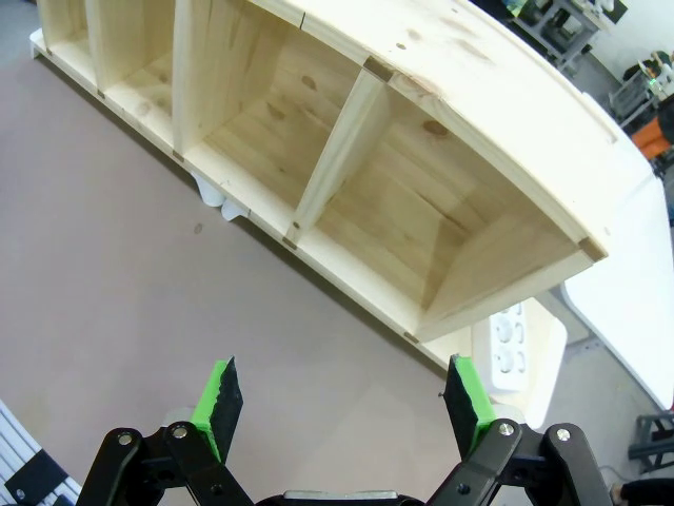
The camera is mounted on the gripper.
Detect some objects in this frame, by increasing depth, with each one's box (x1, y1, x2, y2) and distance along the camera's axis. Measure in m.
1. white power strip: [472, 303, 529, 393], 0.473 m
2. wooden cubby shelf: [32, 0, 616, 364], 0.485 m
3. white table: [420, 298, 568, 429], 0.550 m
4. white table: [560, 125, 674, 409], 0.803 m

